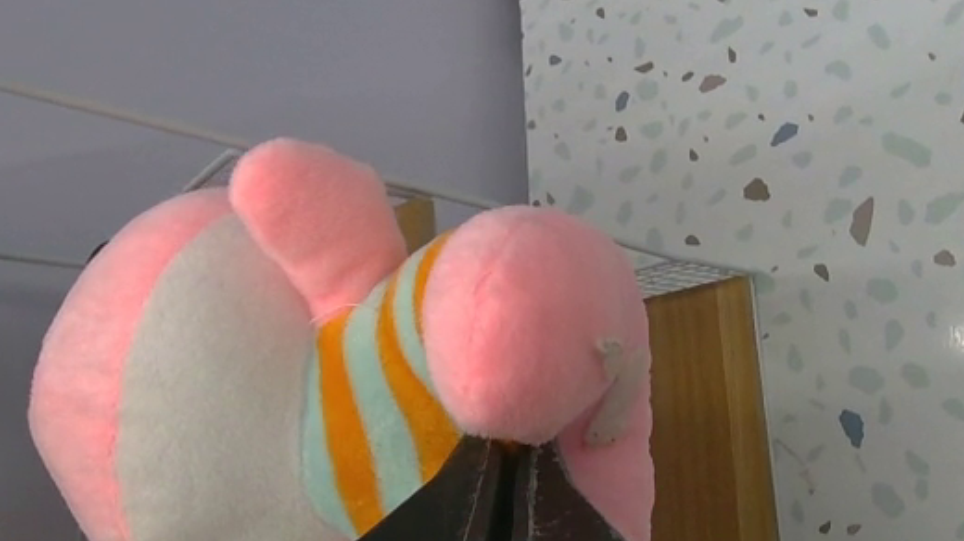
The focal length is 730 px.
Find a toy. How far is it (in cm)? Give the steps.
Position in the image: (258, 377)
Endpoints: (38, 361), (647, 345)
Size in pixels = sqrt((647 - 38)**2 + (361 - 345)**2) = 609 px
Actual size ~ 13.3 cm
Depth = focal length * actual size / size in pixels = 730 * 13.3 / 609 = 15.9 cm
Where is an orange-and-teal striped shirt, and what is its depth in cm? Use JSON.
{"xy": [379, 432], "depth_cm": 14.6}
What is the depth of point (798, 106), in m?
0.448
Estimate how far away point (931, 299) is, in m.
0.382
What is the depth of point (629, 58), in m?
0.552
